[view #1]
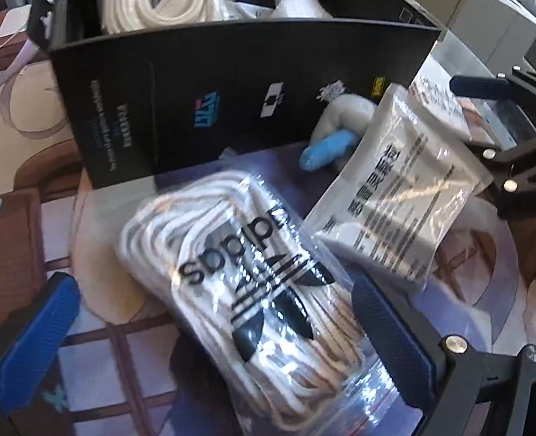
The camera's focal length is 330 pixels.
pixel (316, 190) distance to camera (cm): 16
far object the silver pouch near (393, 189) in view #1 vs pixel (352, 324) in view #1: silver pouch near (393, 189) in view #1
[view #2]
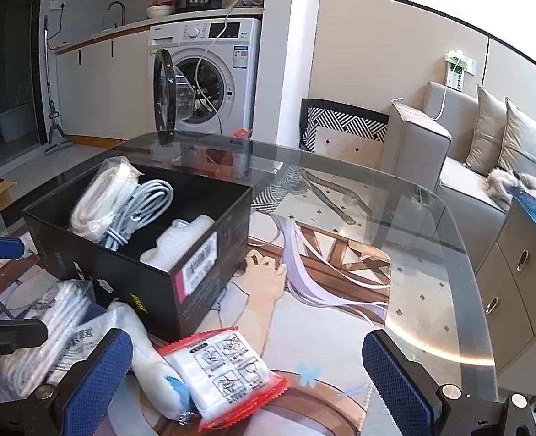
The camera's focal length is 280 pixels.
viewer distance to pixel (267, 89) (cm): 121
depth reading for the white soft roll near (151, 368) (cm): 13
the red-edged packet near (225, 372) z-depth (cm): 14
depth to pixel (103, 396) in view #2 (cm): 7
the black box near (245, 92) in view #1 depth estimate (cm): 12
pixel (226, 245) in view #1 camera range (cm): 11
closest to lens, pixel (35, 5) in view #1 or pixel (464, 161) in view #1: pixel (35, 5) in view #1
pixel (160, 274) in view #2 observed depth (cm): 14
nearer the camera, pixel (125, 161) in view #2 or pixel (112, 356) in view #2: pixel (112, 356) in view #2
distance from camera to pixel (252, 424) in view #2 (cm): 14
